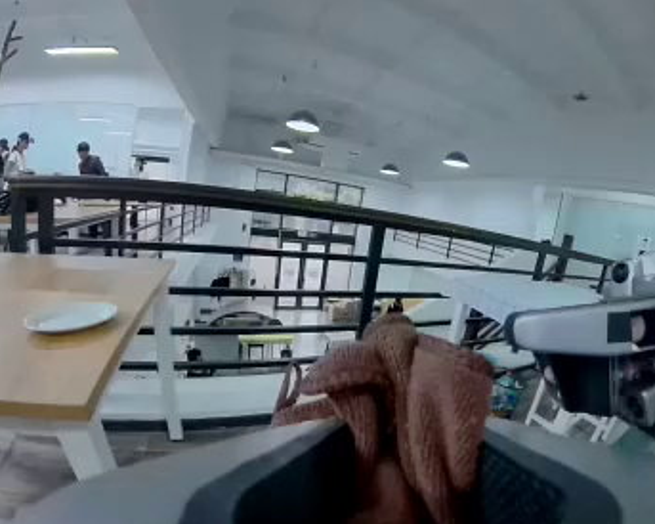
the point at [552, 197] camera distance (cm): 455
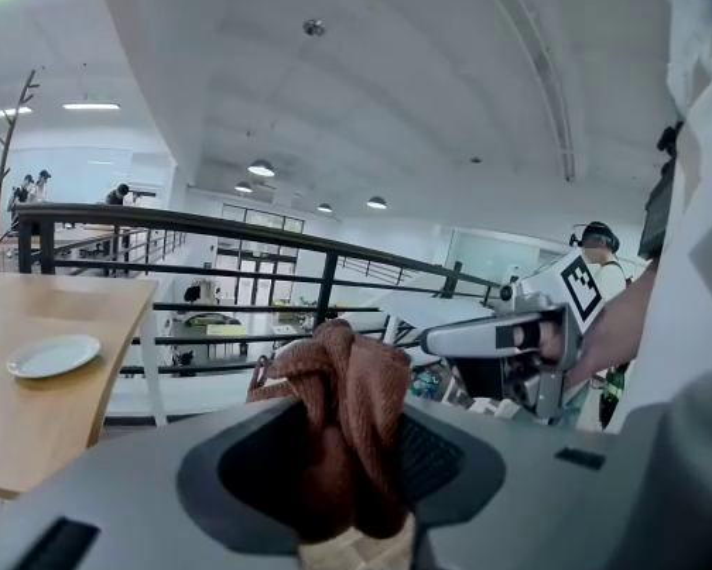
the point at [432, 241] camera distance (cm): 550
